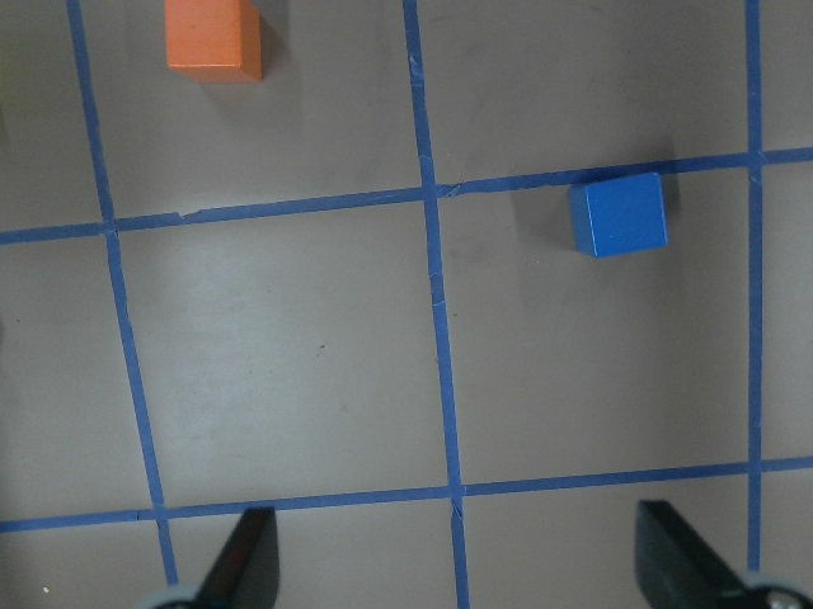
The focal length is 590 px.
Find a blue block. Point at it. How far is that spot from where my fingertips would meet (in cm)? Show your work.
Where the fingertips would meet: at (453, 521), depth: about 16.0 cm
Blue block: at (616, 215), depth: about 38.7 cm
Forward = object depth - fingertip depth = 38.7 - 16.0 = 22.7 cm
Right of the fingertips: about 12.3 cm
Down from the fingertips: about -11.6 cm
Straight-line distance = sqrt(forward^2 + right^2 + down^2) = sqrt(22.7^2 + 12.3^2 + (-11.6)^2) = 28.3 cm
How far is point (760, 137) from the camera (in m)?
0.42
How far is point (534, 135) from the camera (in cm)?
42.8
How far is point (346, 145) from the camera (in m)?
0.43
